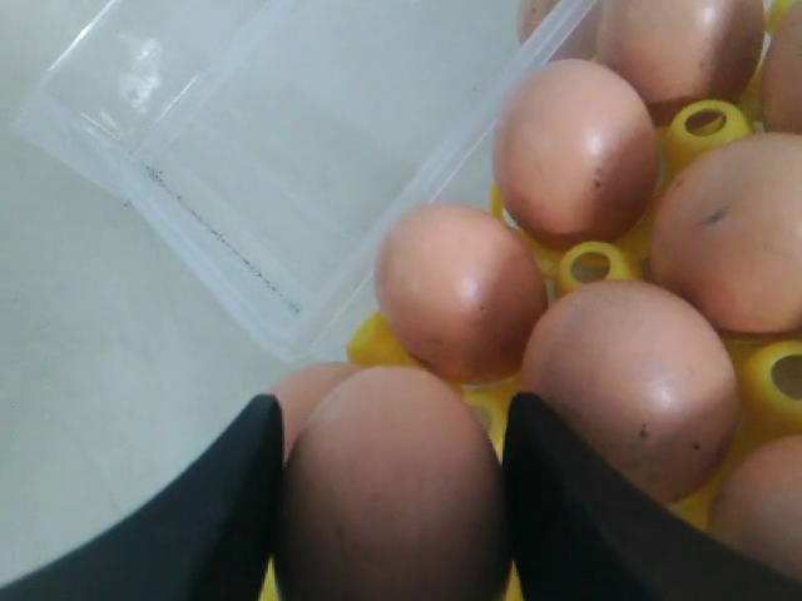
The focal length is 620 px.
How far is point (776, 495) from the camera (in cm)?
10.0
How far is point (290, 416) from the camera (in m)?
0.151
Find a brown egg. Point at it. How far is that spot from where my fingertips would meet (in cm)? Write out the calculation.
Where the fingertips would meet: pixel (396, 439), depth ≈ 12.0 cm
Brown egg: pixel (574, 150), depth ≈ 15.2 cm
Ahead = object depth - fingertip depth = 15.2 - 12.0 = 3.2 cm
Right of the fingertips ≈ 4.4 cm
Down from the fingertips ≈ -6.3 cm
Distance = sqrt(ahead^2 + right^2 + down^2) = sqrt(3.2^2 + 4.4^2 + (-6.3)^2) = 8.3 cm
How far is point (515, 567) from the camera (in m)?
0.112
